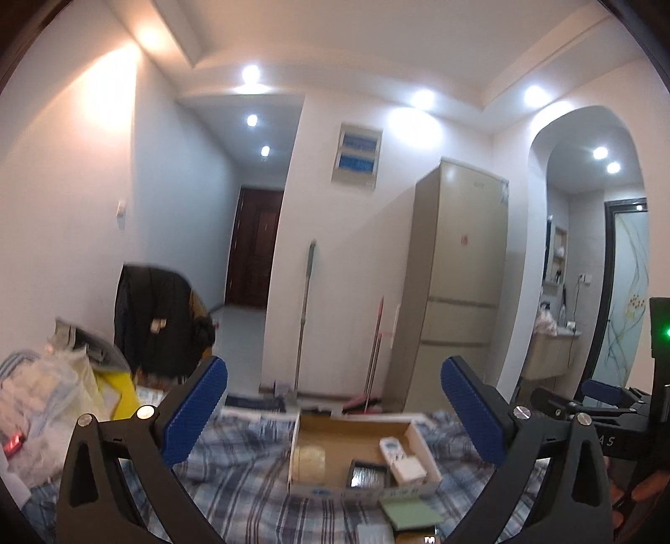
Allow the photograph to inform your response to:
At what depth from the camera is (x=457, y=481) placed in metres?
0.32

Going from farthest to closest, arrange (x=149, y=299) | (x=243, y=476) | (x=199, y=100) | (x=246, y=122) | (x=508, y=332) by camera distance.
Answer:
(x=246, y=122), (x=199, y=100), (x=508, y=332), (x=149, y=299), (x=243, y=476)

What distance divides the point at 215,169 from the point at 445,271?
10.198 feet

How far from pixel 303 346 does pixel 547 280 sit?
93.19 inches

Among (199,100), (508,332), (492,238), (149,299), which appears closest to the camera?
(149,299)

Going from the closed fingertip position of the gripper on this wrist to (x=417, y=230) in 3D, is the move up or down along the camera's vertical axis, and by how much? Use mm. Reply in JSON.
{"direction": "up", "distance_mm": 378}

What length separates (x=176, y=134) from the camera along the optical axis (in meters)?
1.82

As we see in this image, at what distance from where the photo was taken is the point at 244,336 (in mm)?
2987

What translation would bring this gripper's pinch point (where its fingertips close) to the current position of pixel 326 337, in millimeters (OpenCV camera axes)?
(-59, 351, 1658)

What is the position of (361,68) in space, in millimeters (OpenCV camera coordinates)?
(186, -1516, 1349)

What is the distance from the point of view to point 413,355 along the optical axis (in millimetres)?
1424

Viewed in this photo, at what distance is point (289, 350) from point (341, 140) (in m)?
1.58

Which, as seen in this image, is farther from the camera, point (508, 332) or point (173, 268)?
point (173, 268)

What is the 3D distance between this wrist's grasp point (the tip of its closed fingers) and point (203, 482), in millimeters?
345

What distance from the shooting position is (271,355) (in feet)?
5.84

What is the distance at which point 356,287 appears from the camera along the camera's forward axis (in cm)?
177.9

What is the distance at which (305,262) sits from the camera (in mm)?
1749

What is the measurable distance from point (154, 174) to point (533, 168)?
3089mm

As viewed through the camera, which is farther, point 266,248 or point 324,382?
point 266,248

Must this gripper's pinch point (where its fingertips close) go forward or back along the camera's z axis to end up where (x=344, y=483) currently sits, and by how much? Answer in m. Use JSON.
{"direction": "forward", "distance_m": 0.190}

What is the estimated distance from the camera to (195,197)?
261.5 cm

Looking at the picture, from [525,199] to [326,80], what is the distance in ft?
5.68

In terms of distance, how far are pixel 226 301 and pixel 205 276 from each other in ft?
3.31

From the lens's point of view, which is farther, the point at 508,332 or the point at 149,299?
the point at 508,332

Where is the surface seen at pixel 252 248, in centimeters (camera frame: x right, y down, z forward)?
(-139.7, -58.4, 420.3)

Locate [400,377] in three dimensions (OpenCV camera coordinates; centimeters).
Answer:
(42.4, 61.3, 154.8)

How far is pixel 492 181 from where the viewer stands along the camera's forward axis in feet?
4.20
